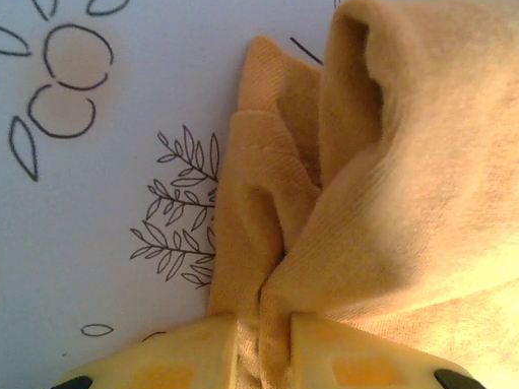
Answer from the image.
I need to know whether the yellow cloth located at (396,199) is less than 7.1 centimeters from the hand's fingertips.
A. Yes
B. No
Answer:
A
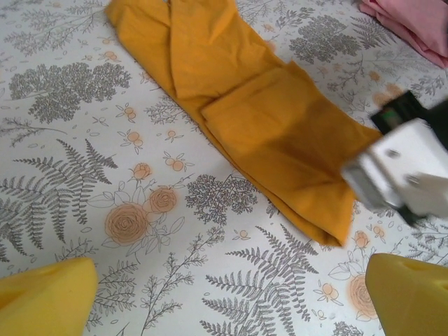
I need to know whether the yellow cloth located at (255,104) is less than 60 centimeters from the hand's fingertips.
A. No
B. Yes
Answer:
B
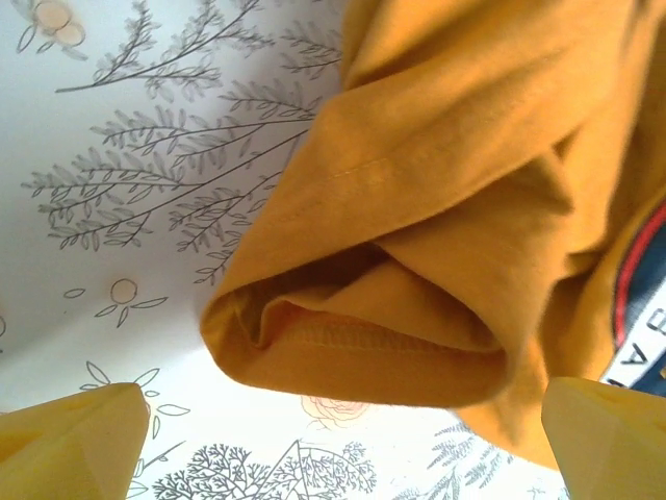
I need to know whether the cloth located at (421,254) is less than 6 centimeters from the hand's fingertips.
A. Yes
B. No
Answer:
A
